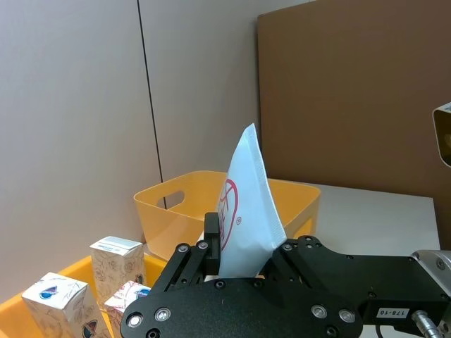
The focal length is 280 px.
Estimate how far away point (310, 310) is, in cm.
10.3
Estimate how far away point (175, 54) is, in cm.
59.1
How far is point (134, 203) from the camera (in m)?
0.542
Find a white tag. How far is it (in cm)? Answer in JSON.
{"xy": [385, 313], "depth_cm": 12.6}
